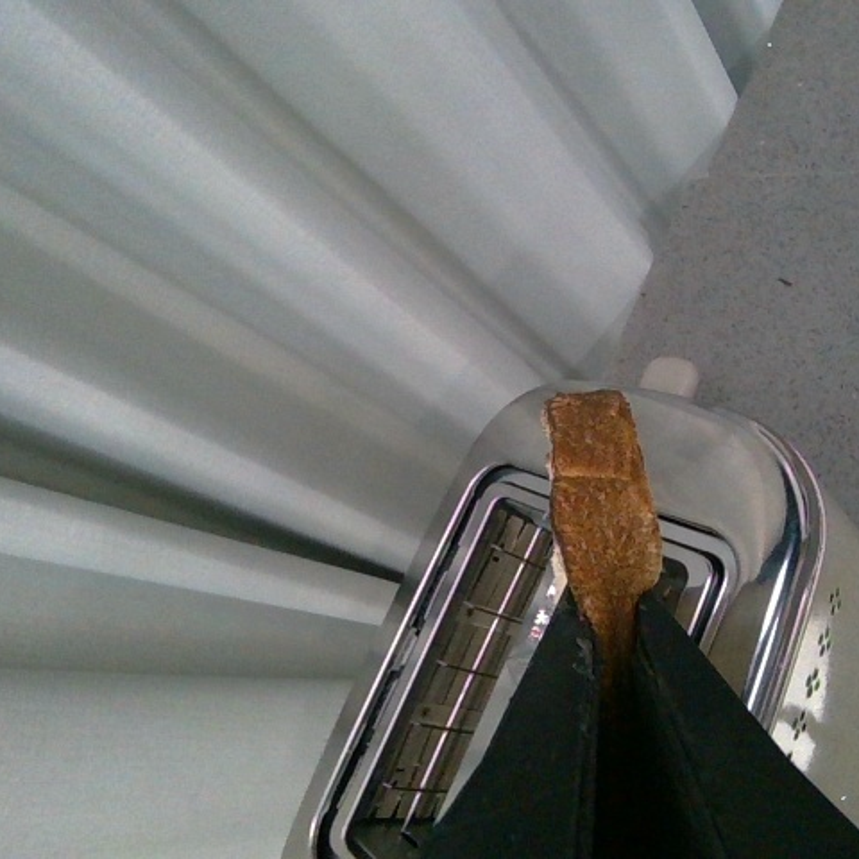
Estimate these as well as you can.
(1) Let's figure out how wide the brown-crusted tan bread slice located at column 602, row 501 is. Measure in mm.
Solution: 14 mm.
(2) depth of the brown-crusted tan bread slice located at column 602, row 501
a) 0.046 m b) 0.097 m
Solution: b) 0.097 m
